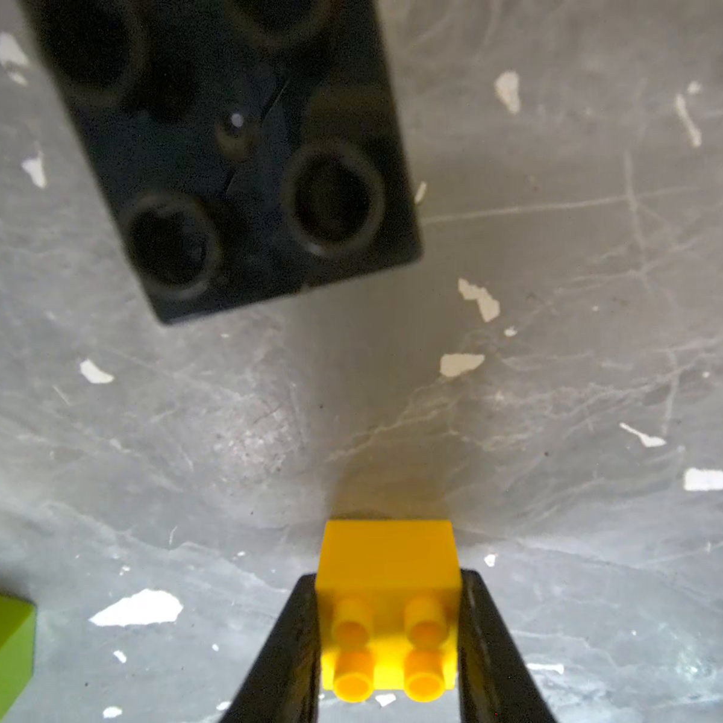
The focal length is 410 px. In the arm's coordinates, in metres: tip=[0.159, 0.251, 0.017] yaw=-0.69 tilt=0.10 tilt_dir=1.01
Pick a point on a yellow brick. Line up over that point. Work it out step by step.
Yellow brick: at (390, 570)
Where the gripper would land: (385, 595)
Gap right in the image ~ 0.001 m
Gap up in the image ~ 0.011 m
Image right, in the arm's axes = (cos(yaw), sin(yaw)) = (cos(-0.69), sin(-0.69)) = (0.771, -0.637)
Image up, in the arm's axes = (-sin(yaw), cos(yaw)) = (0.637, 0.771)
Move = gap right * image right + gap up * image up = 0.001 * (0.771, -0.637) + 0.011 * (0.637, 0.771) = (0.008, 0.008) m
Goal = tip + move = (0.159, 0.251) + (0.008, 0.008) = (0.167, 0.259) m
Distance to move = sqrt(0.008**2 + 0.008**2) = 0.011 m
Lined up to begin with (within 0.02 m)? 0.011 < 0.02, so yes
